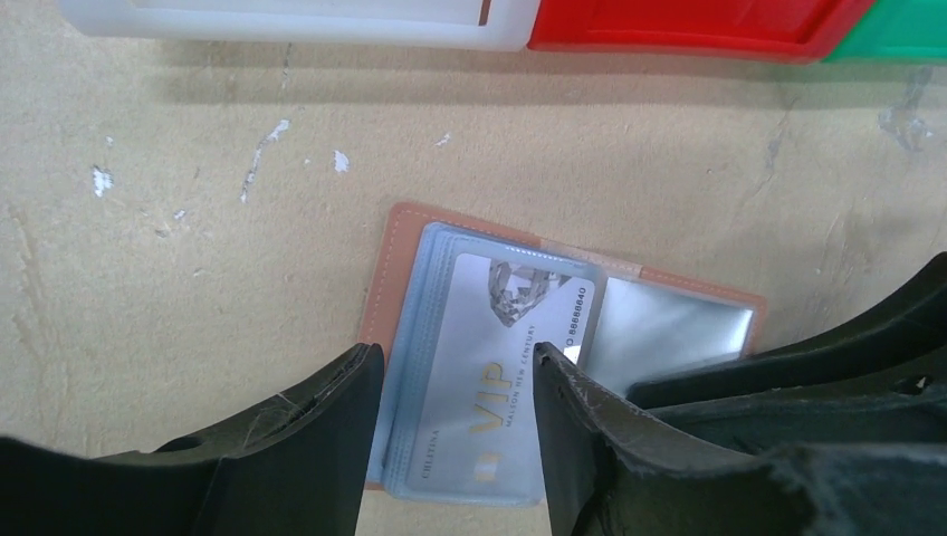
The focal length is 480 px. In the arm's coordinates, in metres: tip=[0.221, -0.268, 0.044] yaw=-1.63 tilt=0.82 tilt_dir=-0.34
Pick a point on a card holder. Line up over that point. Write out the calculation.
Card holder: at (388, 278)
Going straight down, the gripper lands at: (442, 341)
Offset right in the picture ≈ -0.017 m
Offset up in the picture ≈ 0.022 m
Picture right, in the arm's axes = (cos(yaw), sin(yaw)) = (cos(-1.63), sin(-1.63)) = (-0.059, -0.998)
Picture up, in the arm's axes = (-sin(yaw), cos(yaw)) = (0.998, -0.059)
Move = offset right × picture right + offset up × picture up = -0.017 × (-0.059, -0.998) + 0.022 × (0.998, -0.059) = (0.023, 0.016) m
Goal = tip + move = (0.221, -0.268) + (0.023, 0.016) = (0.244, -0.252) m
Length of the move = √(0.023² + 0.016²) = 0.028 m
Lined up before moving (within 0.02 m)? 0.028 ≥ 0.02, so no
